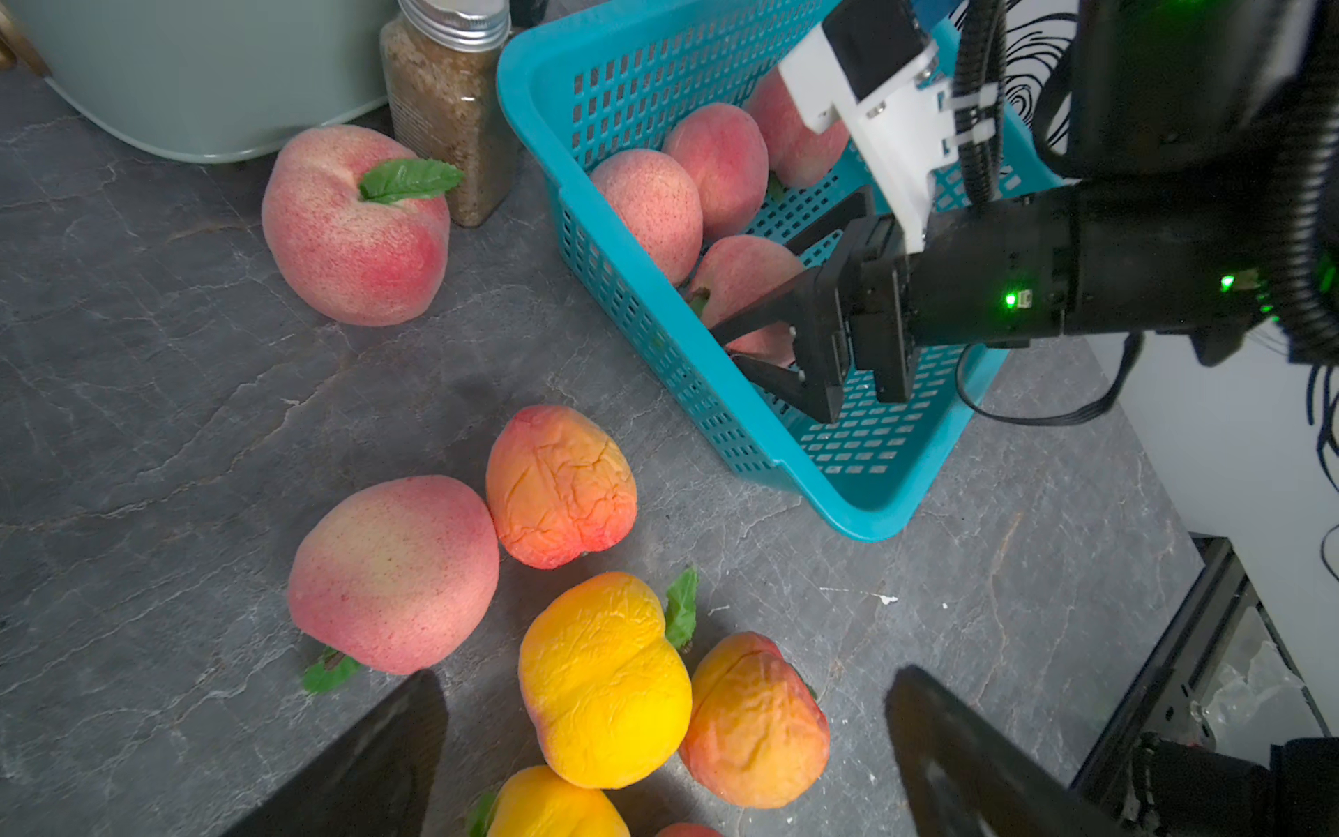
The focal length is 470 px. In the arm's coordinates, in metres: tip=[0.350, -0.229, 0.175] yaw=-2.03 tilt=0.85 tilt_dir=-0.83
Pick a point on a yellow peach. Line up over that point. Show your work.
Yellow peach: pixel (604, 682)
Going straight down, the gripper lands at: (562, 634)
Error right in the picture ~ 0.016 m
Error up in the picture ~ -0.016 m
Picture right, in the arm's axes = (cos(yaw), sin(yaw)) = (cos(-2.03), sin(-2.03)) = (-0.443, -0.896)
Picture up, in the arm's axes = (-sin(yaw), cos(yaw)) = (0.896, -0.443)
Move = error right * picture right + error up * picture up = 0.016 * (-0.443, -0.896) + (-0.016) * (0.896, -0.443) = (-0.021, -0.007) m
Goal = tip + move = (0.350, -0.229) + (-0.021, -0.007) = (0.329, -0.236) m
Length of the move = sqrt((-0.021)**2 + (-0.007)**2) = 0.022 m
Lined up before the move (within 0.02 m)? 0.022 >= 0.02, so no
